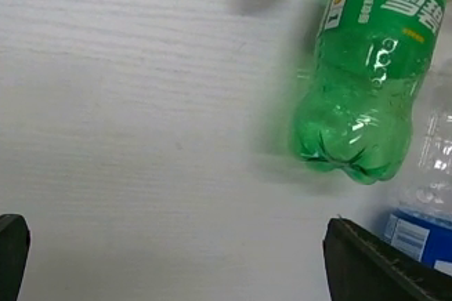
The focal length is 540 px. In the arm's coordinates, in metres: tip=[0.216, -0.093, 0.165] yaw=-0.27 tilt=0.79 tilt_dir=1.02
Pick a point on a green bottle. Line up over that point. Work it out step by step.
Green bottle: at (383, 18)
Where the gripper would land: (108, 162)
Offset right in the image ≈ 0.128 m
Offset up in the image ≈ 0.074 m
Image right, in the arm's axes = (cos(yaw), sin(yaw)) = (cos(-0.27), sin(-0.27)) = (0.964, -0.267)
Image up, in the arm's axes = (-sin(yaw), cos(yaw)) = (0.267, 0.964)
Move = offset right · image right + offset up · image up = 0.128 · (0.964, -0.267) + 0.074 · (0.267, 0.964) = (0.143, 0.037) m
New position = tip + move = (0.216, -0.093) + (0.143, 0.037) = (0.359, -0.056) m
Distance to move = √(0.143² + 0.037²) = 0.148 m
Lined up before the move (within 0.02 m)? 0.148 ≥ 0.02, so no
